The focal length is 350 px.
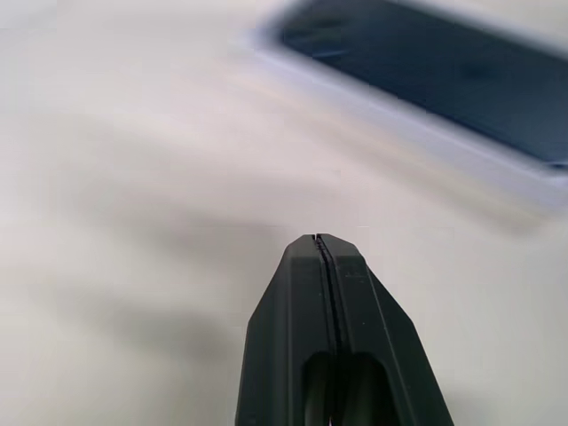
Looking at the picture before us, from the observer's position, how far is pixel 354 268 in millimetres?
71

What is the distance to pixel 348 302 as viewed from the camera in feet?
0.21

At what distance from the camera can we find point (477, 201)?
4.78 inches

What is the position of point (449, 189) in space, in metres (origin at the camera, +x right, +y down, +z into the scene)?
(0.058, -0.009, 0.123)

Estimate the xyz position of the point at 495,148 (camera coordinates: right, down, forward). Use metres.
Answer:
(0.076, -0.024, 0.124)

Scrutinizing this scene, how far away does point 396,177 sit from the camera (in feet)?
0.41

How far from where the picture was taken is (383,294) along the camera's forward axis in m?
0.07

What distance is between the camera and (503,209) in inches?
4.74

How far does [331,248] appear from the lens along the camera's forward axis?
0.08m

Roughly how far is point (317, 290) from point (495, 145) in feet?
0.32

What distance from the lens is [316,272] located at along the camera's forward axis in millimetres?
71

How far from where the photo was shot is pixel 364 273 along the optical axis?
70 mm

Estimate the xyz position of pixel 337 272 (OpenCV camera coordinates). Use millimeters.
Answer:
(11, 11, 70)
